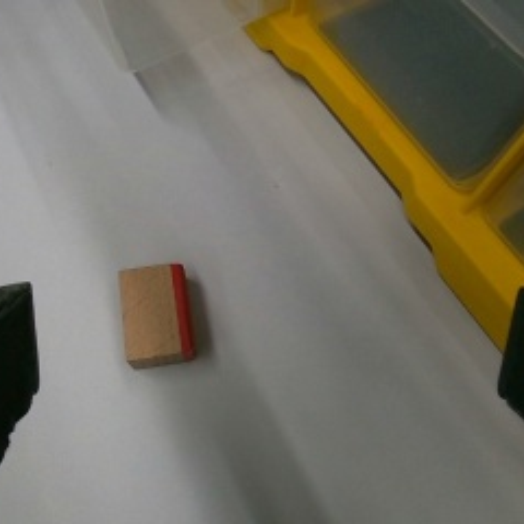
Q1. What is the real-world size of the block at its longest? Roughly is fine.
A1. 4 cm

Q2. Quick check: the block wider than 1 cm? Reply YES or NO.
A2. YES

